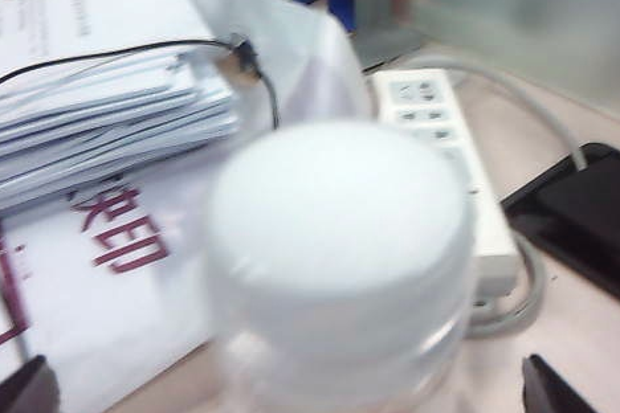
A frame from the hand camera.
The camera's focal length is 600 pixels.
### How far forward must the end effector still travel before its fingertips draw even with the white power strip?
[A] 228 cm [B] 29 cm [C] 114 cm [D] 57 cm
B

### In the image seen by the wrist camera, must the arm shift upward or downward to aim at the bottle @ [339, 221]?
[A] down [B] up
B

### left or right for the white power strip
[A] right [B] left
A

